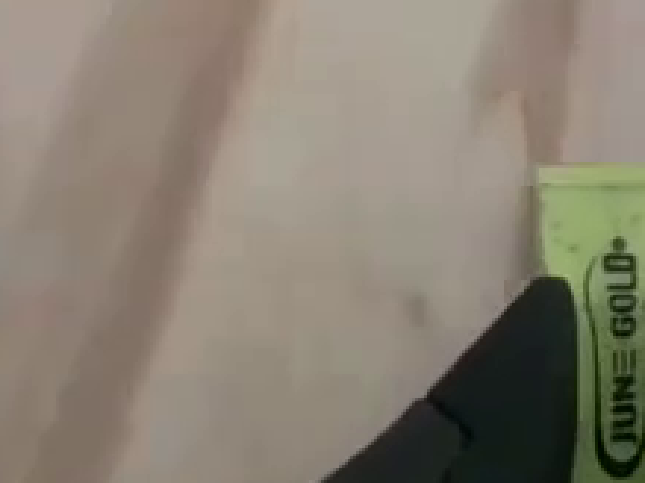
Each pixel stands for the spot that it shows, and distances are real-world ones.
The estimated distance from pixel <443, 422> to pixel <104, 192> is 8.2 centimetres.
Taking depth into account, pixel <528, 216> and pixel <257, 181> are 3.8 centimetres apart.
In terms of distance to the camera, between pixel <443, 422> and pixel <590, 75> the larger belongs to pixel <590, 75>.
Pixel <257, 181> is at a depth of 13.7 centimetres.
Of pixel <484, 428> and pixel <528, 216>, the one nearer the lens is pixel <484, 428>.
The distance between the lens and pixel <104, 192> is 14.1 centimetres.
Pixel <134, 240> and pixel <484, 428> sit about 7.8 centimetres from each other.
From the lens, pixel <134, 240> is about 13.7 centimetres away.
